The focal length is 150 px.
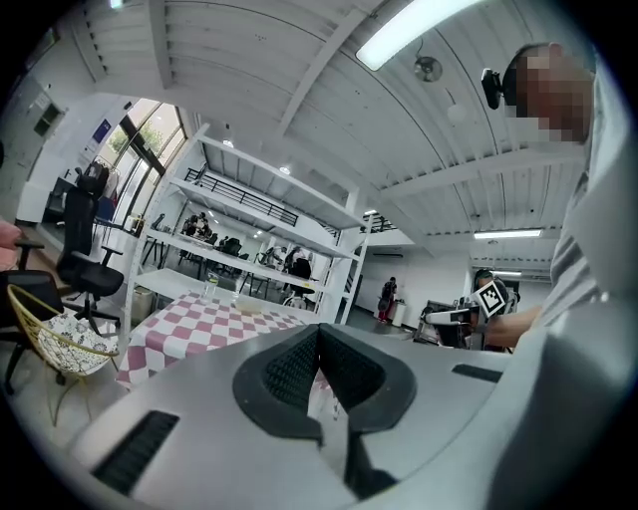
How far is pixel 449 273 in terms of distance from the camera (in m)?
3.602

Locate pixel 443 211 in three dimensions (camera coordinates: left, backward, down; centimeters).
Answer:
(-240.8, -237.5, -78.7)

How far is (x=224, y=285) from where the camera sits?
117.75 inches

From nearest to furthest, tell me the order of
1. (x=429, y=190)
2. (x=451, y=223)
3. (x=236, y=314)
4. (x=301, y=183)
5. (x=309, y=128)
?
1. (x=236, y=314)
2. (x=301, y=183)
3. (x=309, y=128)
4. (x=429, y=190)
5. (x=451, y=223)

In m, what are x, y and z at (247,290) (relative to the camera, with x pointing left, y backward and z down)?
(1.630, -3.261, 0.883)

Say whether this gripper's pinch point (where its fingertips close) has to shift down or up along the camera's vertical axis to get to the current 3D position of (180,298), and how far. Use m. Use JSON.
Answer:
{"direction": "down", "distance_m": 0.196}

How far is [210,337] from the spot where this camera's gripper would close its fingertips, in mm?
606

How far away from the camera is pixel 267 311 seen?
1013mm

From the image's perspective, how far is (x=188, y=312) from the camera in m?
0.547

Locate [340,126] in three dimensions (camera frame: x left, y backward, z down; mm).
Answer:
(-279, -1558, -1587)

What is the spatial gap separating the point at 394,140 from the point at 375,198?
1.121 m

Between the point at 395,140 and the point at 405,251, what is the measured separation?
410.3 cm

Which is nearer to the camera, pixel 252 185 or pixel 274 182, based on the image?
pixel 274 182

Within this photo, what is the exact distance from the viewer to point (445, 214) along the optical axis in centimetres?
242.3

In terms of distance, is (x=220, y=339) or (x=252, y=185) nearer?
(x=220, y=339)

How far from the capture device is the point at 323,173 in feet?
7.255

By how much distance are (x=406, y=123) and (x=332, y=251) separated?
5.558 ft

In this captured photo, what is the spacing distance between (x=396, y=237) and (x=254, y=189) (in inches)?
160.11

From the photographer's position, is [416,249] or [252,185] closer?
[252,185]

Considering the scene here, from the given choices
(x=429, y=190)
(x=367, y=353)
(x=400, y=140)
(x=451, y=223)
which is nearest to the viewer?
(x=367, y=353)

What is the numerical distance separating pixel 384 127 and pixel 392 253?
173.71 inches

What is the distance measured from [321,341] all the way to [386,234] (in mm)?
5006

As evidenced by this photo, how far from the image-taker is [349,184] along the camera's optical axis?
2.313m

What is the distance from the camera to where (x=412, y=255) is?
4.585 m

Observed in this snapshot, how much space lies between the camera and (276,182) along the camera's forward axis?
4.635ft

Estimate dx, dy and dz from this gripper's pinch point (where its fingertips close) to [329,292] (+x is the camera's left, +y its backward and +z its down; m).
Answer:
(-0.104, -1.354, 0.344)

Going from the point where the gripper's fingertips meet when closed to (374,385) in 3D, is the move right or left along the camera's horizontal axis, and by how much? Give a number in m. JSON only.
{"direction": "right", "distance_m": 0.018}
